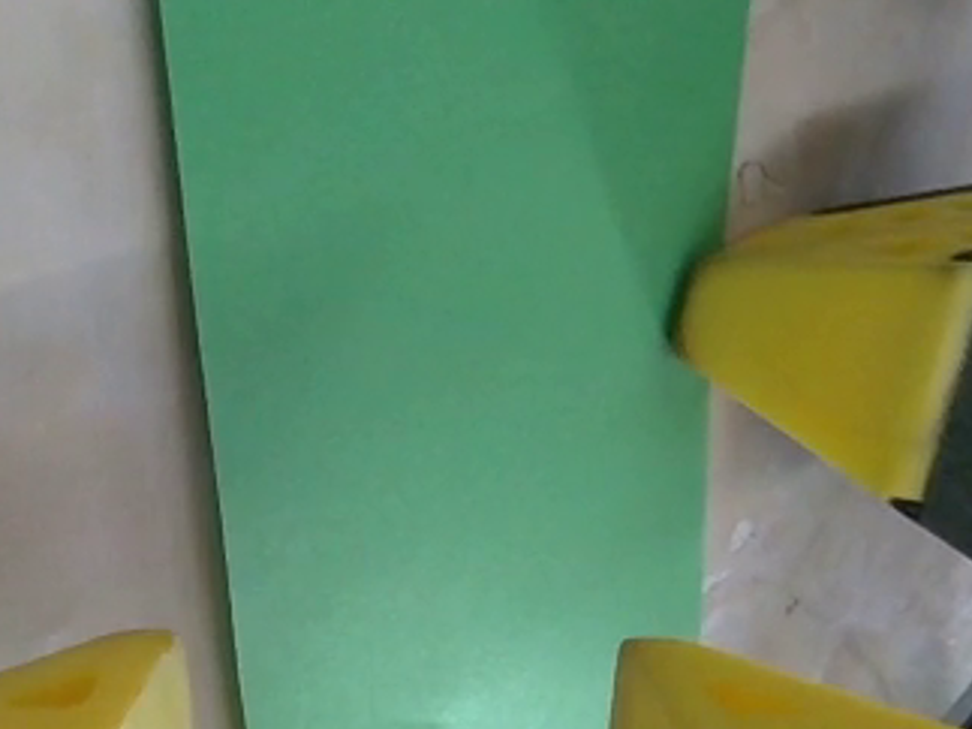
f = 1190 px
1. Robot, how far are your fingertips from the paper at (440, 134)? (Unit: m)
~0.059 meters
